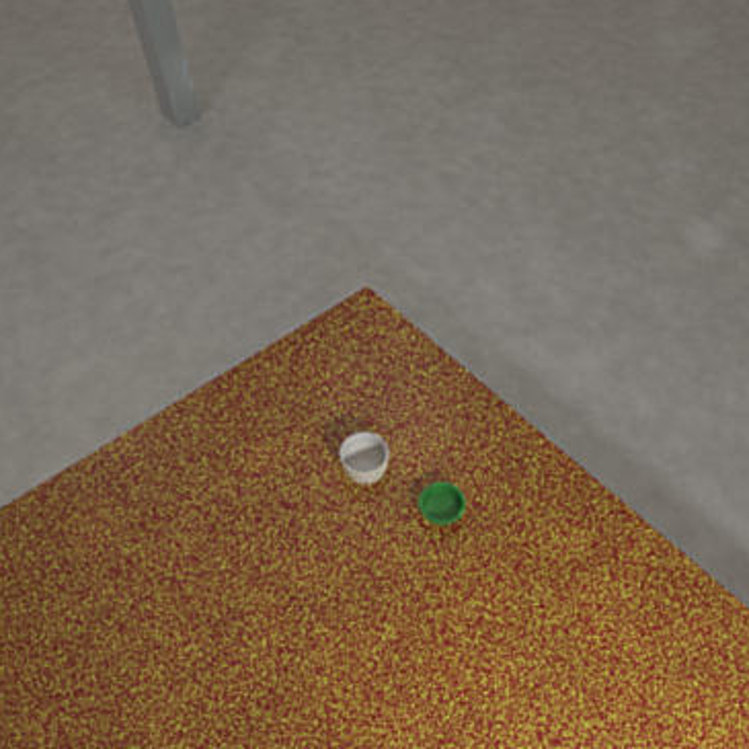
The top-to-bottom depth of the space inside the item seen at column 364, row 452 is 2.9 cm.
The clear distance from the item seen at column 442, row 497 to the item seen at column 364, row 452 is 5.4 cm.
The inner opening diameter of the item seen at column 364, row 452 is 5.5 cm.
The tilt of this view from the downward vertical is 39°.
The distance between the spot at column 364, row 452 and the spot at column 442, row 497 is 11.5 cm.
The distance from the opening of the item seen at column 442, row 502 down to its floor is 1.3 cm.
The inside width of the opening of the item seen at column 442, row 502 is 4.7 cm.
